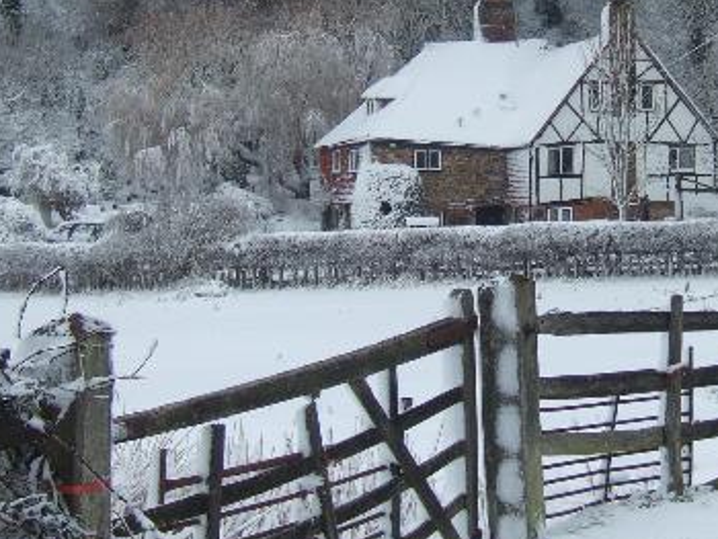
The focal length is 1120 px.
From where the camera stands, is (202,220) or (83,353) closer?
(83,353)

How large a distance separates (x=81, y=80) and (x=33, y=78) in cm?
208

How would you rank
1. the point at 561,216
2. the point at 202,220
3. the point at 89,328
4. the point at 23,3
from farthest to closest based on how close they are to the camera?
the point at 23,3 > the point at 561,216 > the point at 202,220 > the point at 89,328

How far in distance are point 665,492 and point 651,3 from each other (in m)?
39.9

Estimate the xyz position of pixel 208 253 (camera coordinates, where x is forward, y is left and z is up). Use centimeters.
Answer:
(3026, 398, 45)

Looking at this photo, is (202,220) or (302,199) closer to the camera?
(202,220)

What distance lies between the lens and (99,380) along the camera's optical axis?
3.85 meters

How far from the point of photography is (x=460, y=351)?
588cm

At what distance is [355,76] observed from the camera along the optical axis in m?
42.1

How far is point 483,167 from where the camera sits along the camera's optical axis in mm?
38798

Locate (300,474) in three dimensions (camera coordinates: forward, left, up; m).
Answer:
(4.72, 0.24, -0.85)

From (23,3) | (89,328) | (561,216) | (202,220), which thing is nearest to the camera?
(89,328)

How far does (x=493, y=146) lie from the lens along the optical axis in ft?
125

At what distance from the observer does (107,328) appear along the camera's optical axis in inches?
154

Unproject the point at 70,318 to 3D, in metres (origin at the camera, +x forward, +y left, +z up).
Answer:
(3.81, 0.95, -0.16)

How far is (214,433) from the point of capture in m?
4.21

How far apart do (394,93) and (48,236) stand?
12.8m

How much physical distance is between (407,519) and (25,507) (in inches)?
220

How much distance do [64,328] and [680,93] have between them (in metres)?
37.6

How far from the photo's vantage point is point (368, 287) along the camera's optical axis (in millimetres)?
28423

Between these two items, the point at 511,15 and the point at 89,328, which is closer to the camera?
the point at 89,328

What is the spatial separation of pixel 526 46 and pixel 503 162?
609cm

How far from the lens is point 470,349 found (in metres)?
5.86
